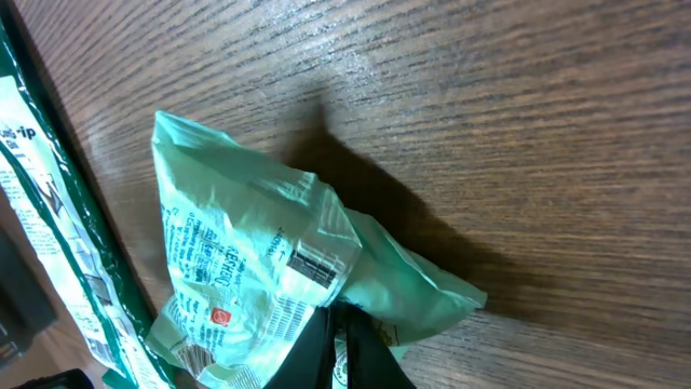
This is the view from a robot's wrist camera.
- Measure how far the spot at pixel [249, 334] and the spot at pixel [352, 23] are from each other. In centimeters, please. Just the number.
= 8.5
- The spot at pixel [170, 95] is it farther from camera than the spot at pixel [249, 334]?
= Yes.
- Taking depth into account, what's the distance between the spot at pixel [594, 169] and the spot at pixel [280, 45]? In centimeters, please. Just the number.
= 7.2
